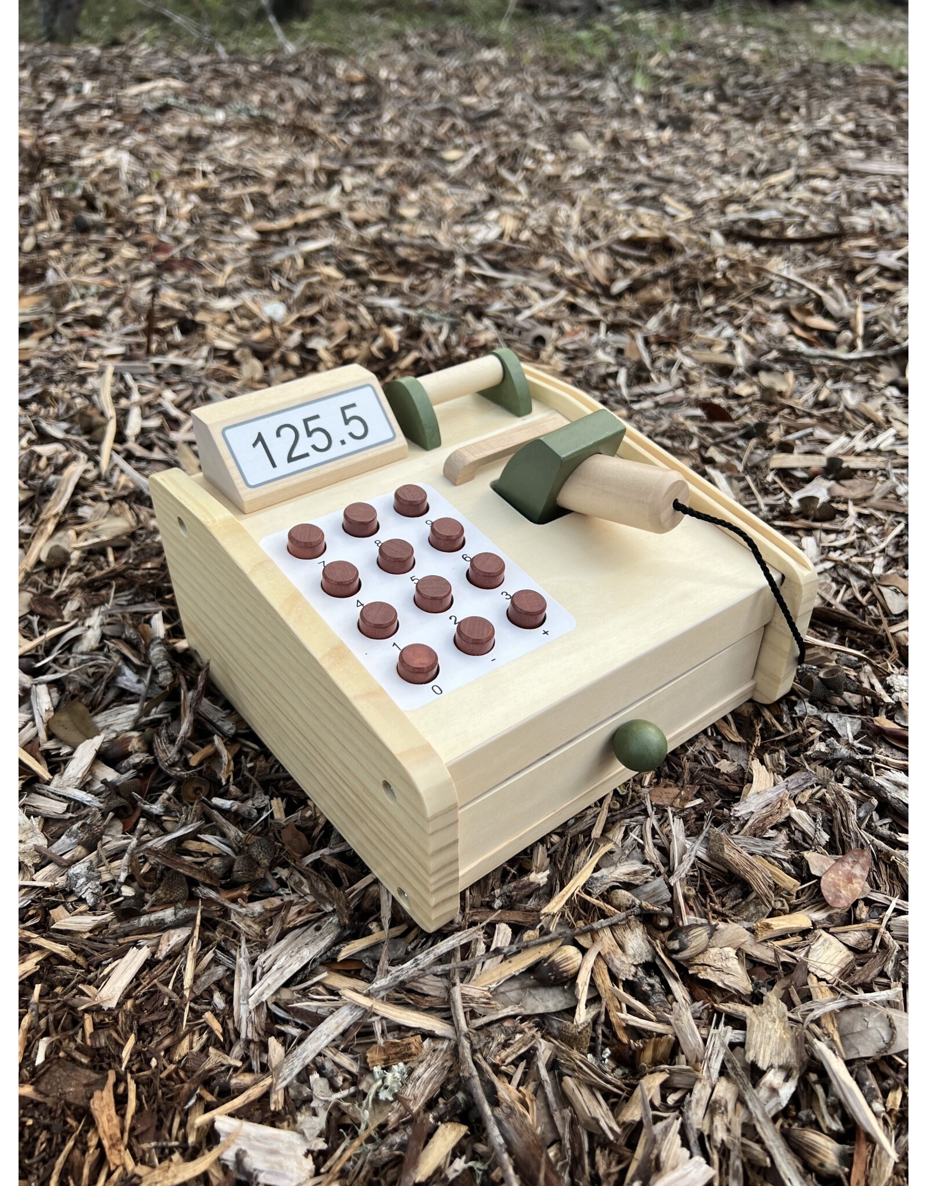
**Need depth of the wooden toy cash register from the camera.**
19 in

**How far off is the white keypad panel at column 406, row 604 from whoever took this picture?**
19 in

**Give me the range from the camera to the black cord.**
20 in

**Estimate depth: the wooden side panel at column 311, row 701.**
19 in

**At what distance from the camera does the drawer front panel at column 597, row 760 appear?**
20 in

